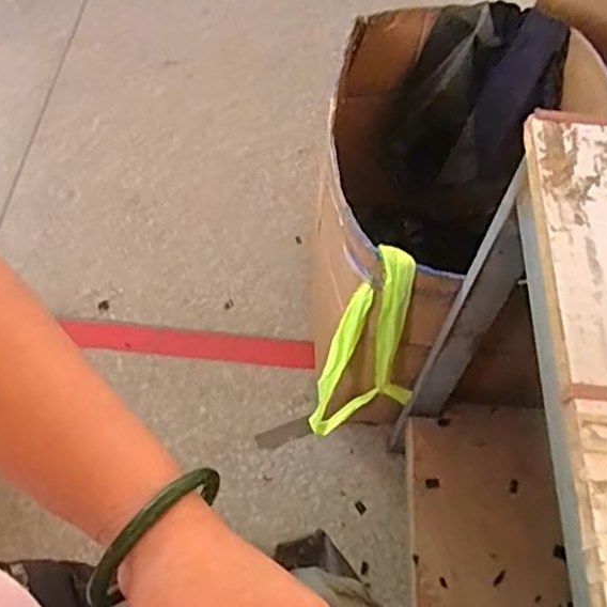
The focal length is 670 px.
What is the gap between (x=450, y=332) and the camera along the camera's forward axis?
83.3 cm

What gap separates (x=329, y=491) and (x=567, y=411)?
0.747m

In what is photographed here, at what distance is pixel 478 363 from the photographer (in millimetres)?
1039

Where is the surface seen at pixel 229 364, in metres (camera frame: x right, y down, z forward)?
(-0.140, 0.115, 1.252)

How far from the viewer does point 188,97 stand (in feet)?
5.184

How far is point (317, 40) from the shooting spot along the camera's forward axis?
1.707 meters

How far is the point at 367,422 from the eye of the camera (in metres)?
1.203

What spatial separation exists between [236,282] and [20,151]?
0.605m

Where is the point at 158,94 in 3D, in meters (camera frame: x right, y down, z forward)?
(-0.347, -0.501, 1.591)

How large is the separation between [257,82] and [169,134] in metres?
0.258

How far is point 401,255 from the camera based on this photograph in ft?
2.586

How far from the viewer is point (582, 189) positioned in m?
0.546

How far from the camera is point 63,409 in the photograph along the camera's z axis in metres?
0.290

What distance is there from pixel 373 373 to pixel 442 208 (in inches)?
19.03

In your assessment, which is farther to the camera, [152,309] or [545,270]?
[152,309]

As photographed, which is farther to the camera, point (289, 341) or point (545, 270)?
point (289, 341)

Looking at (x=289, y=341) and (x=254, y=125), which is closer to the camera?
(x=289, y=341)

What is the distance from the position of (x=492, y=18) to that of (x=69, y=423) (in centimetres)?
98.7

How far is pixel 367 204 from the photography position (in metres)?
1.370

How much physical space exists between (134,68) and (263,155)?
0.412 meters

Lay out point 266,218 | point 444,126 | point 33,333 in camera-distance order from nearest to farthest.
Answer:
1. point 33,333
2. point 444,126
3. point 266,218

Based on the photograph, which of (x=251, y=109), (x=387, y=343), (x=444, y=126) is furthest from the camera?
(x=251, y=109)

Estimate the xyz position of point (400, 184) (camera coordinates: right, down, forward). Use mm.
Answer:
(191, -236, 1321)
